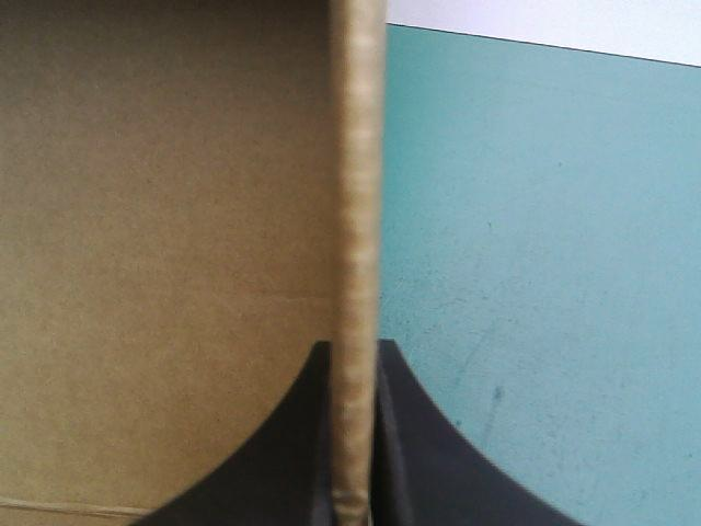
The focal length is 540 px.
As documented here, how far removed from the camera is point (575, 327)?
1.422 ft

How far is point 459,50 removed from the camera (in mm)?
580

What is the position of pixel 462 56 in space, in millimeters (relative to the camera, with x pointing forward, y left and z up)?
(576, -120, 192)

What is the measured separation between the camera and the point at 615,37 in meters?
0.548

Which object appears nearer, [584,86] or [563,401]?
[563,401]

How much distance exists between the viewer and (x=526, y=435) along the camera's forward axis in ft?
1.321

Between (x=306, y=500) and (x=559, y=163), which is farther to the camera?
(x=559, y=163)

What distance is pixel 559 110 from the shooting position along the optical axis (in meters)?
0.528

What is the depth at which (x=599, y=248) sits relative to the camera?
46.0 cm

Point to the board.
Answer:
(353,351)

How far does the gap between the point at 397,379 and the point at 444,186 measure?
423 millimetres

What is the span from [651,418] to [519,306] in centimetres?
12.0

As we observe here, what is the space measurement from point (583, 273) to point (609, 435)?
0.417 feet

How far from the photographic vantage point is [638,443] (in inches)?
15.36

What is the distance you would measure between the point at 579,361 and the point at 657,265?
10.6 centimetres

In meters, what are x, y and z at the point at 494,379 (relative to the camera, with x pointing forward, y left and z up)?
(0.424, -0.113, -0.111)

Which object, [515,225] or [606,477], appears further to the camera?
[515,225]

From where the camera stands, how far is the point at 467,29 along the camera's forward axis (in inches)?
23.10
